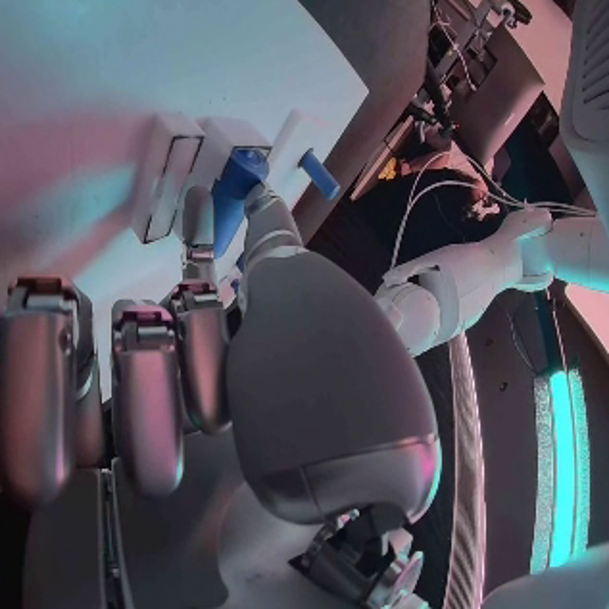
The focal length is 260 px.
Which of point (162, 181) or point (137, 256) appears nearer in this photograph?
point (162, 181)

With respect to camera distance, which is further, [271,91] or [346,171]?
[346,171]

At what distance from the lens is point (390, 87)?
0.349 meters

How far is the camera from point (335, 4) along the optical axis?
0.120m

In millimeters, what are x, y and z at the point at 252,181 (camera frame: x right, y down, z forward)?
(-26, -51, 125)

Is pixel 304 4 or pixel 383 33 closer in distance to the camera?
pixel 304 4

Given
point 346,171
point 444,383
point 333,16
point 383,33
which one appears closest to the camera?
point 333,16

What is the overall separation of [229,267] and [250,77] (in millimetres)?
204

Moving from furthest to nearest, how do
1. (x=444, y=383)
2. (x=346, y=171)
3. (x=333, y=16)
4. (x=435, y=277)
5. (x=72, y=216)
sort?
(x=444, y=383) → (x=346, y=171) → (x=435, y=277) → (x=333, y=16) → (x=72, y=216)

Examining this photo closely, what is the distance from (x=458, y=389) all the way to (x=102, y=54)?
118.74 inches

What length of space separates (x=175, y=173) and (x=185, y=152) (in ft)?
0.034

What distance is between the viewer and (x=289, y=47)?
0.383ft

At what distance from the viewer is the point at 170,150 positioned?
8.7 centimetres

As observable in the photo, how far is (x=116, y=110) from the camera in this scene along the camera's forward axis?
6.4cm

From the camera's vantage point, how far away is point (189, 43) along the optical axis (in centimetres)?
7.0

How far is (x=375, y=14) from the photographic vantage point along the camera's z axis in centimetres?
16.4

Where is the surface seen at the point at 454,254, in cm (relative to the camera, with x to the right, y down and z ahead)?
(24.2, -5.7, 38.2)

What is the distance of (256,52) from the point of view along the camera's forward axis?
4.00 inches

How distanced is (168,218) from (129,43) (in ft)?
0.250

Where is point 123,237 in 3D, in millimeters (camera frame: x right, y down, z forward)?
(-97, -28, 114)

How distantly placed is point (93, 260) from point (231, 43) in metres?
0.112

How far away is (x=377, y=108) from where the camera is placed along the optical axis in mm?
374

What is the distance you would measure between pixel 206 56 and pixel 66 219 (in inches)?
3.27
